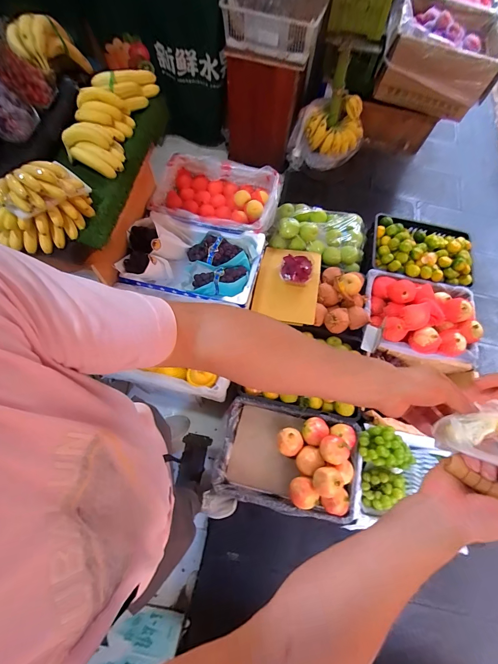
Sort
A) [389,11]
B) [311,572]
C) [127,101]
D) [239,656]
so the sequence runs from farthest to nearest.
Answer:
1. [389,11]
2. [127,101]
3. [311,572]
4. [239,656]

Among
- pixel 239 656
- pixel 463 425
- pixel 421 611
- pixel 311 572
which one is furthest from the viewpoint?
pixel 421 611

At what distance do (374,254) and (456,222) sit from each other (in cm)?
99.5

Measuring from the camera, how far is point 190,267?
53.68 inches

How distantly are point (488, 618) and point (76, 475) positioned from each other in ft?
5.854

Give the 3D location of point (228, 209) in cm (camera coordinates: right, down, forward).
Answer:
(-10.2, -60.1, 152.1)

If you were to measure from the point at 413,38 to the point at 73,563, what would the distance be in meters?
2.235

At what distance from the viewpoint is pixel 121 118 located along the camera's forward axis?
979 millimetres

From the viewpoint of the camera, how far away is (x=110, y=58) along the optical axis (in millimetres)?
2048

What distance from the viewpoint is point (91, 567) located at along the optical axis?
26.1 centimetres

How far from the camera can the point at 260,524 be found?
1.250 meters

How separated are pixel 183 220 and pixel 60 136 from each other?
0.559 m

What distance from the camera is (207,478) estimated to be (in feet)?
4.681

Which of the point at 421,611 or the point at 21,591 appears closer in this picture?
the point at 21,591

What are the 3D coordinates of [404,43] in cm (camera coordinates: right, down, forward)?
(75.6, -140.0, 150.4)

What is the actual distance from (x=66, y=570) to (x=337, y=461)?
978 millimetres

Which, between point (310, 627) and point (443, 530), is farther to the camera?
point (443, 530)

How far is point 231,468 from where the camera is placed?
1178mm

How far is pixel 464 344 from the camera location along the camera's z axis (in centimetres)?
127.7

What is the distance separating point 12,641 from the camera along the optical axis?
0.184 m

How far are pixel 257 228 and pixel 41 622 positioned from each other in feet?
4.319

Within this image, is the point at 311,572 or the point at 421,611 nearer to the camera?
the point at 311,572

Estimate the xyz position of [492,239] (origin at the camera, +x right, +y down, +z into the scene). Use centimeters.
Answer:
(158.6, -60.3, 202.0)
